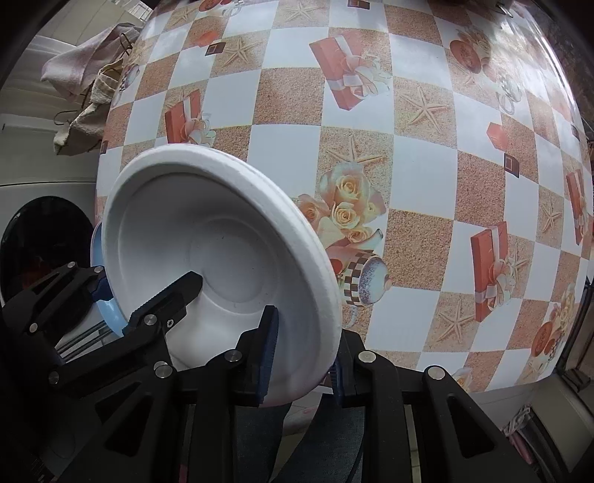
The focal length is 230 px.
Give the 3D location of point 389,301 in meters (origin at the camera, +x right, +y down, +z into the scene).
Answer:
(0.083, 0.044, 0.196)

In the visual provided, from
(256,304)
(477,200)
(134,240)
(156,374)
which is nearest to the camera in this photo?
(156,374)

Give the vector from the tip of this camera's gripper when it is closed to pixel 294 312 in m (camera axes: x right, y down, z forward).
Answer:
(-0.003, -0.007, -0.019)

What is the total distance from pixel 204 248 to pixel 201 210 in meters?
0.025

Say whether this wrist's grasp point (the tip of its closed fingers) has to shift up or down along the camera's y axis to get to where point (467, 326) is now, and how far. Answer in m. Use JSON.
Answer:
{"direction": "down", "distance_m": 0.040}

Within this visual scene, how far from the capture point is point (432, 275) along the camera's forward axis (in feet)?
0.608

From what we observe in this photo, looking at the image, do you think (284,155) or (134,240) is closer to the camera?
(134,240)

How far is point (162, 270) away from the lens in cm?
12.3

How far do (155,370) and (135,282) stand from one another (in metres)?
0.074

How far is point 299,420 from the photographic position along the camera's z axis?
2.978 feet

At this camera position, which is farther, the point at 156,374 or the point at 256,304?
the point at 256,304

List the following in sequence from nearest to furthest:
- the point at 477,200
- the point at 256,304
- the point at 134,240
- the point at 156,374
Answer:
the point at 156,374
the point at 134,240
the point at 256,304
the point at 477,200

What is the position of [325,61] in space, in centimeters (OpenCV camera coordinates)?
(2.6, -18.8, 16.5)

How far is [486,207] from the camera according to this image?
0.537 ft

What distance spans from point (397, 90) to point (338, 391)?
23.3 centimetres

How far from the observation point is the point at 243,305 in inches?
5.28

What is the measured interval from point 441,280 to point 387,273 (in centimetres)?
5.6

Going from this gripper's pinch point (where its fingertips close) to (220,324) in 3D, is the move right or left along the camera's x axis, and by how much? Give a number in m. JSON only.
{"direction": "left", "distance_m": 0.053}

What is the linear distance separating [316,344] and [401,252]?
5.52 inches

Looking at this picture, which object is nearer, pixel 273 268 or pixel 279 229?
pixel 279 229

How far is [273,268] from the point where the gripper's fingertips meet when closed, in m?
0.034

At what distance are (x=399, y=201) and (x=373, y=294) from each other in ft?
0.281

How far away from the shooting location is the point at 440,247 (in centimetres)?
18.0

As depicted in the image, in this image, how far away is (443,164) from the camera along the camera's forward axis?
16.6cm

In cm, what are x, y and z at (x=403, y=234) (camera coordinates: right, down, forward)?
(9.0, -1.7, 18.4)

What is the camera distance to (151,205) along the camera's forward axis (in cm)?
9.4

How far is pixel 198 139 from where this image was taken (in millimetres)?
200
